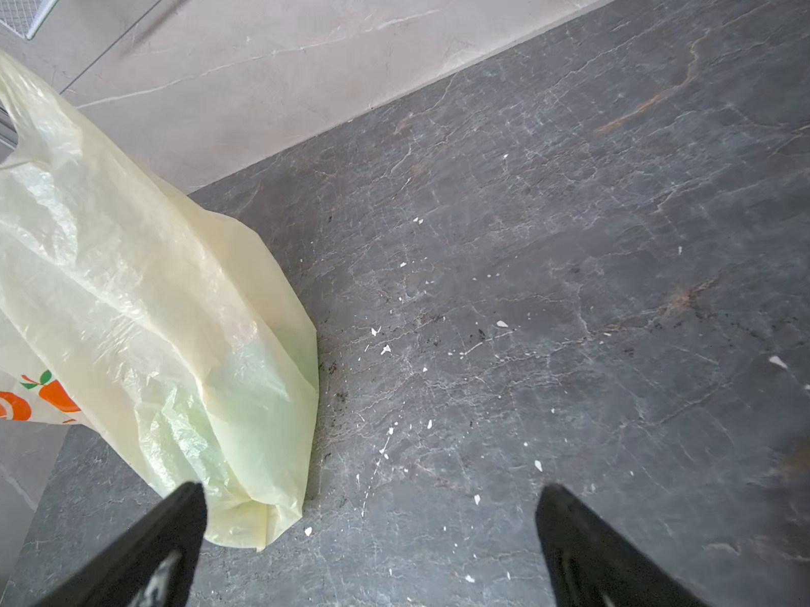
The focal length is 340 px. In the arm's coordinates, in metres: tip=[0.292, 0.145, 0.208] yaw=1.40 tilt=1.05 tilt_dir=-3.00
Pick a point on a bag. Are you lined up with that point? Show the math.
Bag: at (105, 306)
Where the gripper would land if it went straight down: (496, 501)
Gap right in the picture ≈ -0.187 m
Gap up in the picture ≈ 0.104 m
Picture right, in the arm's axes = (cos(yaw), sin(yaw)) = (cos(1.40), sin(1.40)) = (0.170, 0.985)
Picture up, in the arm's axes = (-sin(yaw), cos(yaw)) = (-0.985, 0.170)
Move = gap right × picture right + gap up × picture up = -0.187 × (0.170, 0.985) + 0.104 × (-0.985, 0.170) = (-0.134, -0.167) m
Target = tip + move = (0.292, 0.145) + (-0.134, -0.167) = (0.158, -0.022) m
Length of the move = √((-0.134)² + (-0.167)²) = 0.214 m
Lined up (within 0.02 m)? 0.214 ≥ 0.02, so no
